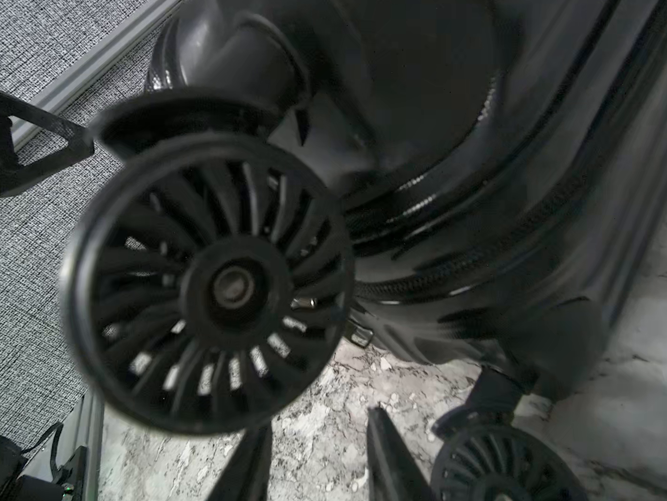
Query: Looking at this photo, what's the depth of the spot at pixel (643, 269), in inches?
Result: 6.8 in.
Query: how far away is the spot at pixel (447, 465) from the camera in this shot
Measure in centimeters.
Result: Roughly 12.6 cm from the viewpoint.
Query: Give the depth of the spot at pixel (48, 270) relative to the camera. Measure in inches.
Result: Close to 22.5 in.
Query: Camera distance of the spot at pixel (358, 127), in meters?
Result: 0.079 m, roughly.
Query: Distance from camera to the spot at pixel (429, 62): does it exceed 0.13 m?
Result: No
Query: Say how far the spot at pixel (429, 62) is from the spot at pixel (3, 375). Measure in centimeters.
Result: My estimate is 83.3 cm.
